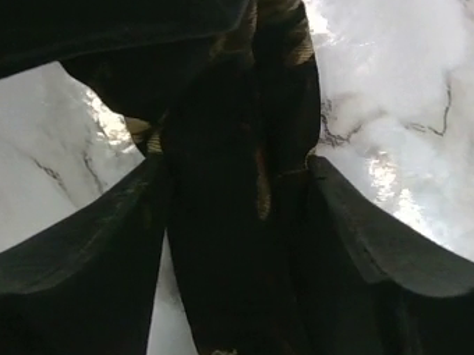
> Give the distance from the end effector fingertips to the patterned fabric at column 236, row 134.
About 16mm.
